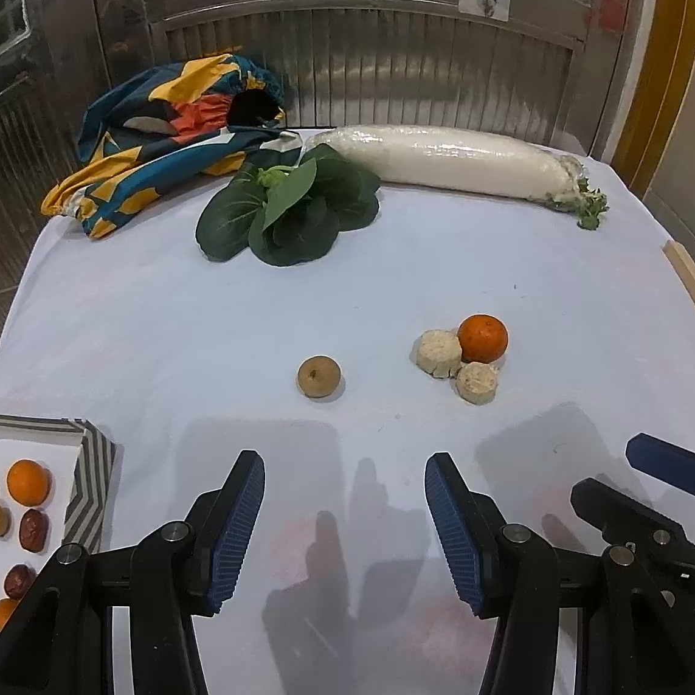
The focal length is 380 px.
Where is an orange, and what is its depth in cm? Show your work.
Pixel: (482, 337)
Endpoints: (482, 314), (482, 363)
Size in pixels = 363 − 314 = 49 px
True size ≈ 3.1 cm
Distance from the camera = focal length × true size / size in pixels = 380 × 3.1 / 49 = 24.0 cm
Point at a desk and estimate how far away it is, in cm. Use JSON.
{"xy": [227, 316], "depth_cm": 26.6}
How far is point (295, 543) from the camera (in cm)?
18.2
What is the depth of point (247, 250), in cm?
30.7
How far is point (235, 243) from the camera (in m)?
0.298
